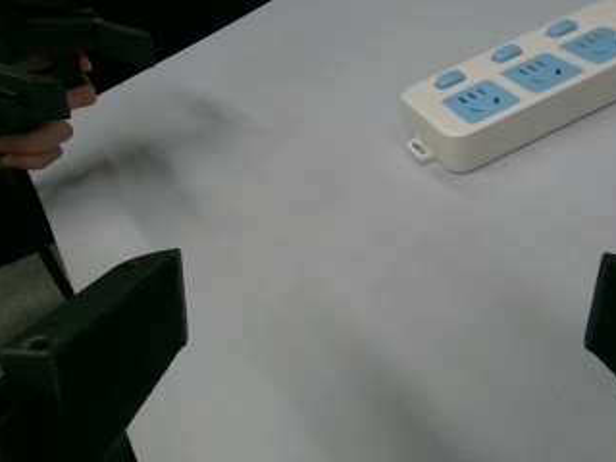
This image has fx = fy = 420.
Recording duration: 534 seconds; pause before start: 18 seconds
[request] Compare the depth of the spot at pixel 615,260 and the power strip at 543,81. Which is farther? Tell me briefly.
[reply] The more distant is the power strip at 543,81.
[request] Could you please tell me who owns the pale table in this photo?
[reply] I'm sorry, but the photo can't show who owns the table.
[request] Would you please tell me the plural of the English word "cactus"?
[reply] Cacti or cactuses
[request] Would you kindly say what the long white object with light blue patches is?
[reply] It is a power strip.
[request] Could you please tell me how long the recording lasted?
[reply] The recording lasted 534 seconds.
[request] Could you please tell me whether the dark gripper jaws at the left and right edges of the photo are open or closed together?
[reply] The gripper jaws are open, with a wide gap between them.
